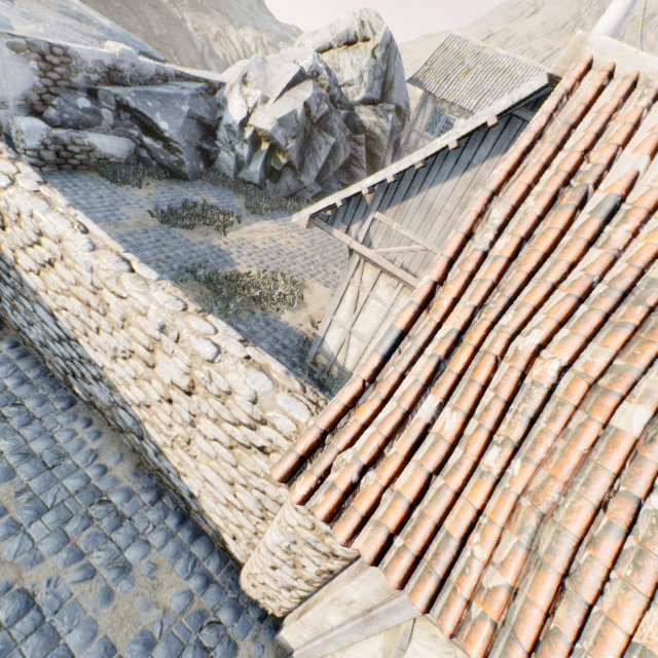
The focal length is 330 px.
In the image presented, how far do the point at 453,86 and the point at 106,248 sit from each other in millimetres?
20854

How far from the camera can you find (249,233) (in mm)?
11055

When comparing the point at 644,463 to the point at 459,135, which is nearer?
the point at 644,463

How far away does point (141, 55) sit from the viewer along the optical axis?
1549cm

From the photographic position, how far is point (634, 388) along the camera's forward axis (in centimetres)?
213

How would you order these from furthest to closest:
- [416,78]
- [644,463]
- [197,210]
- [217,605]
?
[416,78] → [197,210] → [217,605] → [644,463]

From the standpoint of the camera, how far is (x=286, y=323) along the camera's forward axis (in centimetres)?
823

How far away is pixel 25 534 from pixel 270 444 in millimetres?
3439

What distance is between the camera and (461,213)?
4.48 m

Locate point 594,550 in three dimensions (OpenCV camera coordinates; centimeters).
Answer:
(157, 131, 194)

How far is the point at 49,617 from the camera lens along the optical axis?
3.37 meters

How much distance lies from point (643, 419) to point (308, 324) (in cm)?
698

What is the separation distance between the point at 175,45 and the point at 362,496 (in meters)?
53.4

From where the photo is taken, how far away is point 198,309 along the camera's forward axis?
10.2 ft

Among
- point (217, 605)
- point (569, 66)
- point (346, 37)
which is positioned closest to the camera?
point (569, 66)

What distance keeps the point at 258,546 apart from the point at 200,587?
1.21 m

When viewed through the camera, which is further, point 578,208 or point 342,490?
point 578,208

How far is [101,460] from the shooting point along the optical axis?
458cm

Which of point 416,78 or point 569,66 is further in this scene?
point 416,78

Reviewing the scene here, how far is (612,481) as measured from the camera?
6.48 feet

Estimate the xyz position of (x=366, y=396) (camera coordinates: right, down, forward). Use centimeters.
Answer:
(26, 47, 232)

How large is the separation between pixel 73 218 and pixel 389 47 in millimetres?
17079

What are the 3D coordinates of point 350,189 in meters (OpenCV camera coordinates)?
(0.31, -2.06, 4.86)
